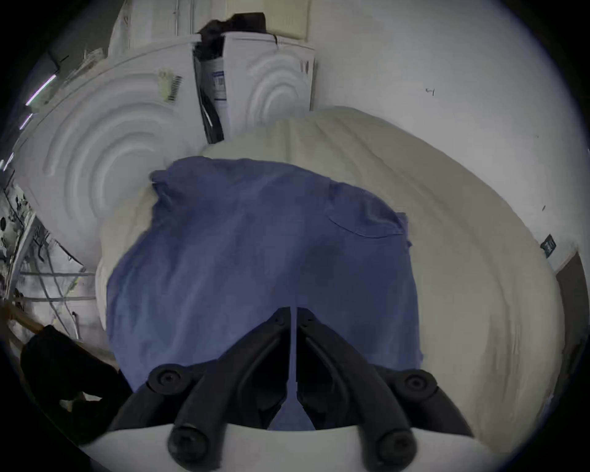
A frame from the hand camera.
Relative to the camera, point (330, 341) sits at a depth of 69 mm.
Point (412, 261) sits 194 mm from the camera.
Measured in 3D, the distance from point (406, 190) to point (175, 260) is 390 mm.
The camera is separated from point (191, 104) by 335 mm.
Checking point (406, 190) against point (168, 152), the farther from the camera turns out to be point (168, 152).
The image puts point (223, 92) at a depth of 398 mm.
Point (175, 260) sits 177 mm from the camera.
